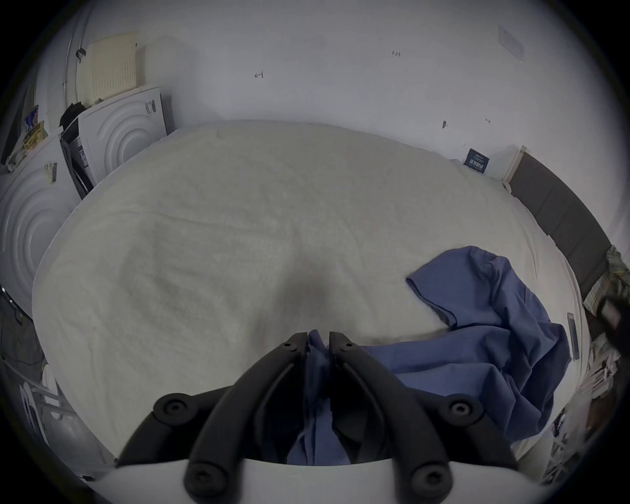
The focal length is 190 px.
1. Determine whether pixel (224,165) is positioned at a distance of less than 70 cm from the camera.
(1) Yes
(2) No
1
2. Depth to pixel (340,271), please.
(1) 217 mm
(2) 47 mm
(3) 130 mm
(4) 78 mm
1
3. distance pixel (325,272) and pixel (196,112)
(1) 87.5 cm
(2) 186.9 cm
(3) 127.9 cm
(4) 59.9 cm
3
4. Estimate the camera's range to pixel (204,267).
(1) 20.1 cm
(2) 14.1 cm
1
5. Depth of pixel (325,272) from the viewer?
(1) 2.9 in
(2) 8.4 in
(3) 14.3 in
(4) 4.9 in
2
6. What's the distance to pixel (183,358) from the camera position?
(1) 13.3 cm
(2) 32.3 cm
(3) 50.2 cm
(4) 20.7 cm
1
